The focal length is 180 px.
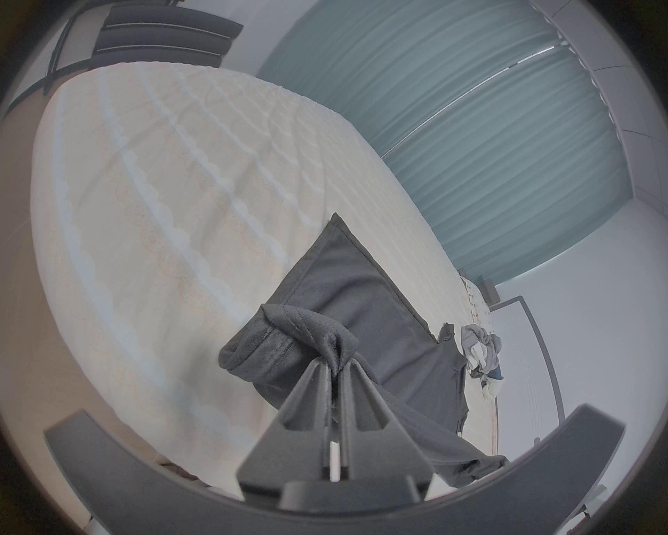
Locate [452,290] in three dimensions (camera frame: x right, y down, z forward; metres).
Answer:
(0.617, 0.120, 0.830)

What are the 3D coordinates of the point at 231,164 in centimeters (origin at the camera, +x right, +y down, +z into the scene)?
(-12.7, -12.8, 18.9)

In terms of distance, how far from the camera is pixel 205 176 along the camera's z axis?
15.7 centimetres

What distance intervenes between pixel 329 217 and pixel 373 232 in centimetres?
14.0

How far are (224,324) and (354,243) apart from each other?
22.7cm

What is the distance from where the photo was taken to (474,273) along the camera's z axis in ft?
5.268

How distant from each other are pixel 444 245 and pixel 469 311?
77.5 centimetres

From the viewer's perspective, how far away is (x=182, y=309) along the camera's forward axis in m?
0.105

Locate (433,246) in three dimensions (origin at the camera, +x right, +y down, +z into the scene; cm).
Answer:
(57.5, -11.8, 95.7)

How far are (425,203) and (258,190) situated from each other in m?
1.623

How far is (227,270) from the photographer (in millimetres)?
144

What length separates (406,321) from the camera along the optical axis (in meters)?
0.312

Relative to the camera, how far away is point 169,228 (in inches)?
4.58

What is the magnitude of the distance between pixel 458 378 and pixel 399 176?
1537 mm

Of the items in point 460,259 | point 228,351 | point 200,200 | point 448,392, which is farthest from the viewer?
point 460,259

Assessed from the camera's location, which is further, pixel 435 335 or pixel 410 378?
pixel 435 335

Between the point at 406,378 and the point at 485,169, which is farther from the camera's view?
the point at 485,169

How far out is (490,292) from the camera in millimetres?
1441

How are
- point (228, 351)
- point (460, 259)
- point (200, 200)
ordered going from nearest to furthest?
point (228, 351), point (200, 200), point (460, 259)

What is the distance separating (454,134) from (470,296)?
129.9 centimetres

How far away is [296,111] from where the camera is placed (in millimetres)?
442

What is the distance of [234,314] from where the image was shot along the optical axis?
0.436 feet

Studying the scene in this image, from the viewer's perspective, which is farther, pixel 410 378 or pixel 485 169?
pixel 485 169
